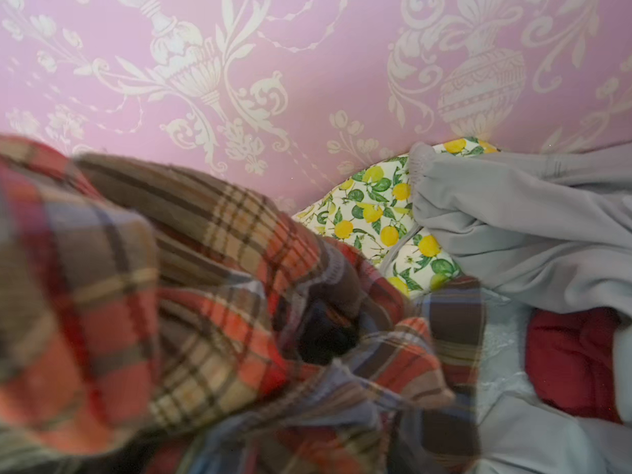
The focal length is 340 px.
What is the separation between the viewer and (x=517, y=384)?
34.9cm

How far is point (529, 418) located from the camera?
0.32m

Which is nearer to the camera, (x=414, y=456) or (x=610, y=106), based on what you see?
(x=414, y=456)

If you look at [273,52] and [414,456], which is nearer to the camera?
[414,456]

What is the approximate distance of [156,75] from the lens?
0.38 metres

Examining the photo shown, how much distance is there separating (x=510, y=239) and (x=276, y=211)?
328 millimetres

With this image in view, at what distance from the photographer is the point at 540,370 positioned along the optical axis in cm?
33.5

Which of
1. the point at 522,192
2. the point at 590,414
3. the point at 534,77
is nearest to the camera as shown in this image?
the point at 590,414

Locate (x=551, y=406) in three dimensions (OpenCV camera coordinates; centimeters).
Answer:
(19.0, 13.3, 31.8)

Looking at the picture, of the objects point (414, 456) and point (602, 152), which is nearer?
point (414, 456)

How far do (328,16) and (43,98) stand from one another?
0.37 metres

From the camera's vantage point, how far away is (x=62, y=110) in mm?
417

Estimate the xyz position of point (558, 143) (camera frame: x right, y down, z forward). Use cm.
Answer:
(27.7, -10.1, 46.8)

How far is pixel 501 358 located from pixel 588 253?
0.416 feet

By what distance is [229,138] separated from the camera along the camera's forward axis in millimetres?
455

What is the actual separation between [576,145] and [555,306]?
0.806ft

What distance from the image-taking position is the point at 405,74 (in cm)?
39.4

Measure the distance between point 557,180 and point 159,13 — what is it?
1.379ft

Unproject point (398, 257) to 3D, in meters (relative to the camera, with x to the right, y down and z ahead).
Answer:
(0.087, 0.022, 0.406)

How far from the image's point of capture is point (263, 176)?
0.51 m

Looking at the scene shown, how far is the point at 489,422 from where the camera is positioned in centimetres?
33.3

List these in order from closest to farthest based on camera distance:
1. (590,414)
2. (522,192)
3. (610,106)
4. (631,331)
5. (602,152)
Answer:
(631,331) < (590,414) < (522,192) < (610,106) < (602,152)

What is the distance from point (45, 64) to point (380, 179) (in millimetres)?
431
